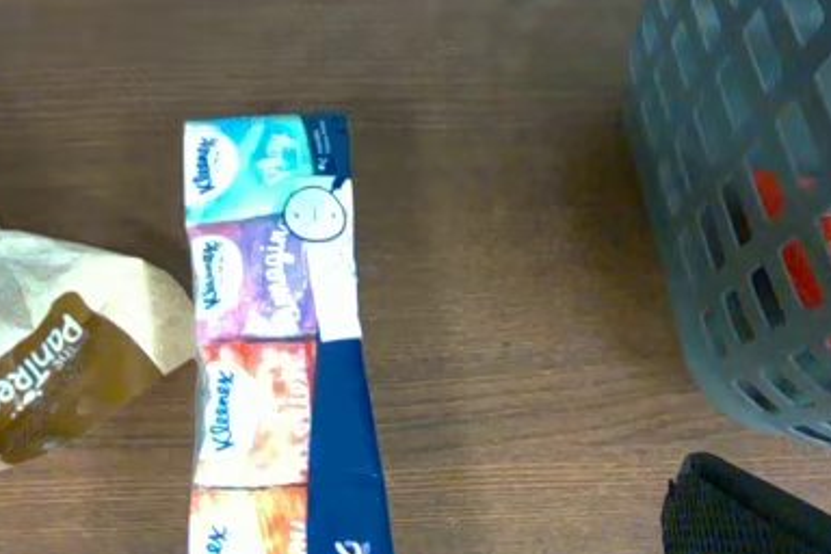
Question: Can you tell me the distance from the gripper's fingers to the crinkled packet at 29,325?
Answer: Roughly 0.232 metres.

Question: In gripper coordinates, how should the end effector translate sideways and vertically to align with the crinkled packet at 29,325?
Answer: Left by 0.123 metres, down by 0.085 metres.

